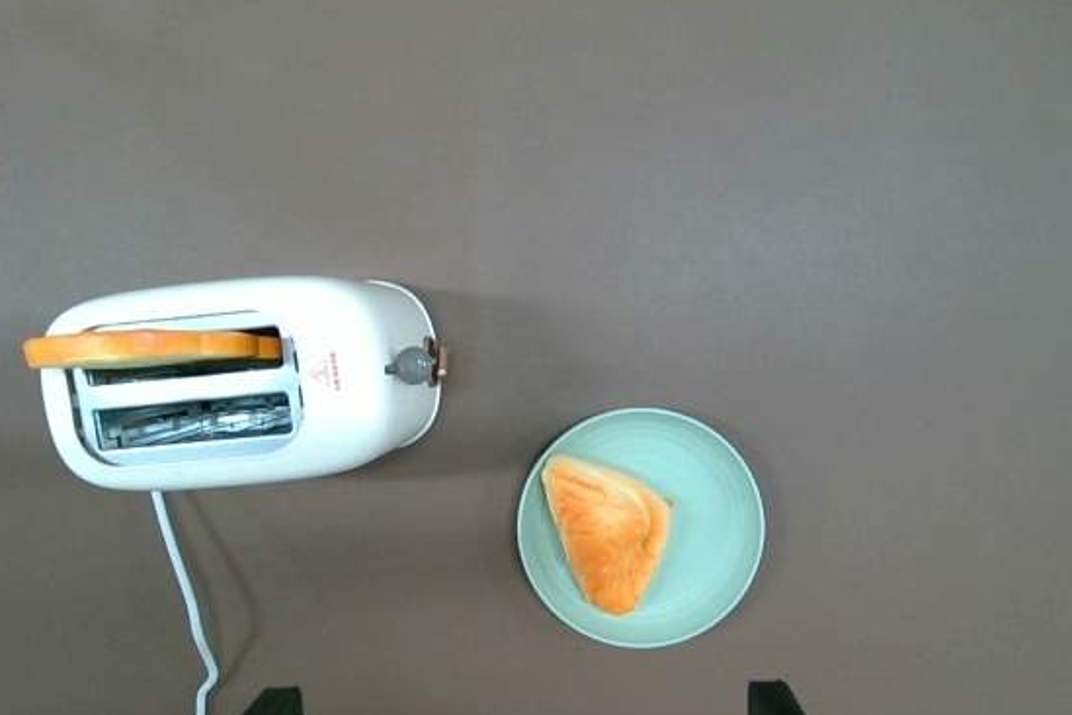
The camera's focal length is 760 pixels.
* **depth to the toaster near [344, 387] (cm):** 46
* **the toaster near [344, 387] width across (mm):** 128
